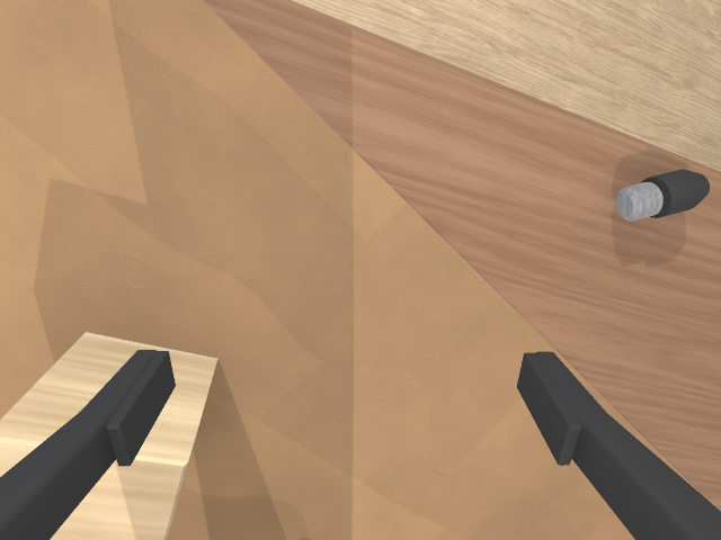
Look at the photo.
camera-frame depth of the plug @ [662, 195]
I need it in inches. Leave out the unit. 7.0
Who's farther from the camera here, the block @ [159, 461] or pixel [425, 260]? pixel [425, 260]
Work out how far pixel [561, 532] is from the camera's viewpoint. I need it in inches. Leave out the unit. 10.0
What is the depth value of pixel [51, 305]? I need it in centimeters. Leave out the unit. 16.3
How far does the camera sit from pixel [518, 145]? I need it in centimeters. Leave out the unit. 17.5
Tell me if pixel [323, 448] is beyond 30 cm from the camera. no
